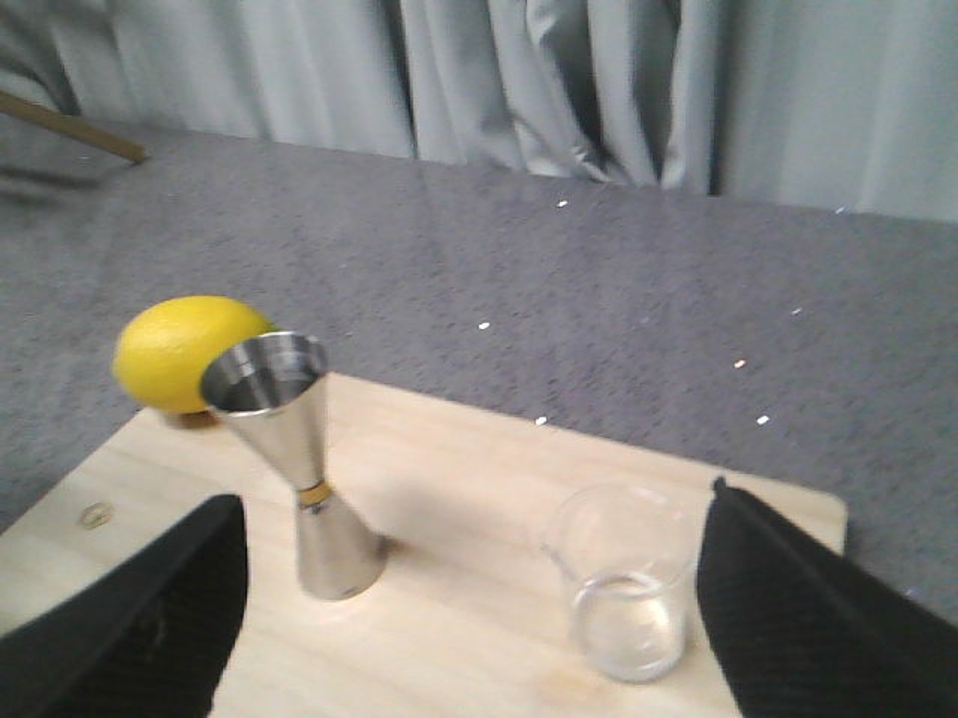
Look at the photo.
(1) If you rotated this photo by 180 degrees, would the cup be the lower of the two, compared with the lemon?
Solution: no
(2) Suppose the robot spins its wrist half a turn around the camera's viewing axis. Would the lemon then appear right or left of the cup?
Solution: right
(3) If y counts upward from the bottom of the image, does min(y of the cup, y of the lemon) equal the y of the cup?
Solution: yes
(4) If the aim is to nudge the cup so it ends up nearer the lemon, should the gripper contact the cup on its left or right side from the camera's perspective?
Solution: right
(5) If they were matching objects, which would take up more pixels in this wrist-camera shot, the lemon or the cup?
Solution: the cup
